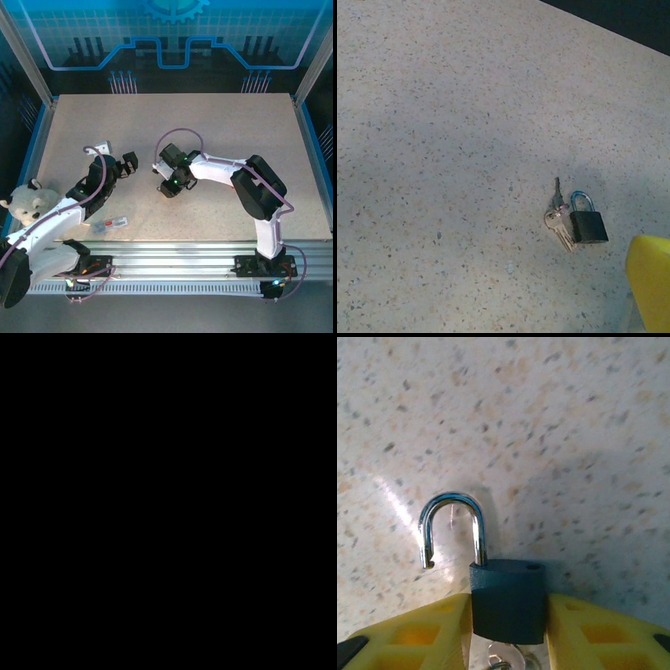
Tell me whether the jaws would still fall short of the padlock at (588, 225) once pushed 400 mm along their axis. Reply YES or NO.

NO

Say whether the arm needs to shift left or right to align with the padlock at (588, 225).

right

